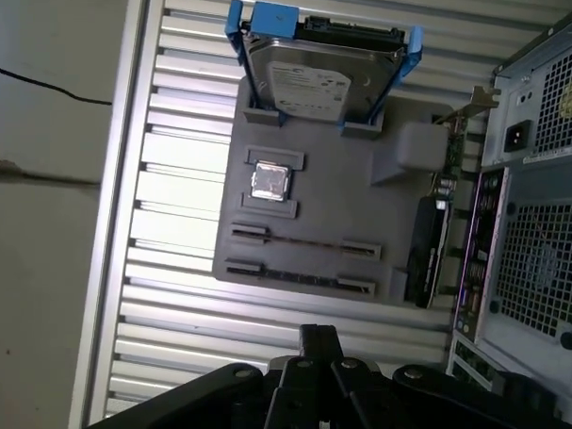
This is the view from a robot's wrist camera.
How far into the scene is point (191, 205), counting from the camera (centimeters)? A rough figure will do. ~38 centimeters
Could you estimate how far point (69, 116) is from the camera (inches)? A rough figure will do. ~46 inches
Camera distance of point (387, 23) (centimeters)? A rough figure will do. ~38 centimeters
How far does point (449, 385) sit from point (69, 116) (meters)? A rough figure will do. ~1.34 meters
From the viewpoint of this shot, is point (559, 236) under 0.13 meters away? No
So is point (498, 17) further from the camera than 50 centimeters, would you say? No
